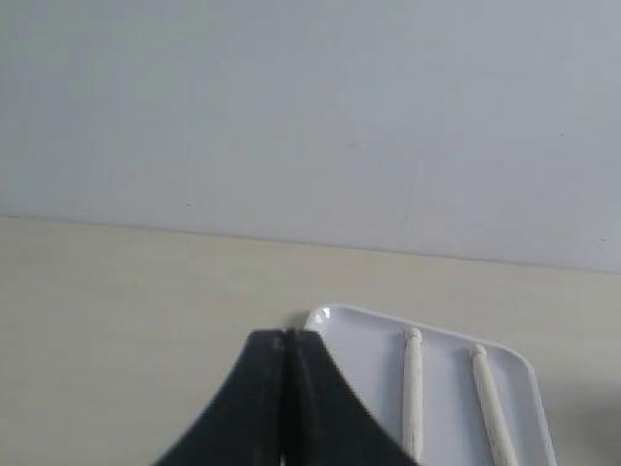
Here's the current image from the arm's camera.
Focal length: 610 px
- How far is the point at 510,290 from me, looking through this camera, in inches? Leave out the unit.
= 26.9
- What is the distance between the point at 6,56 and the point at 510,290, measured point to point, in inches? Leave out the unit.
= 22.3
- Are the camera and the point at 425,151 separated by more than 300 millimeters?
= yes
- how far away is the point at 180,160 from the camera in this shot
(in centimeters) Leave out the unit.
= 63.8
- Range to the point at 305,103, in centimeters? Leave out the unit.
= 62.3
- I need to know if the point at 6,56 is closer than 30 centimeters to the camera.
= no
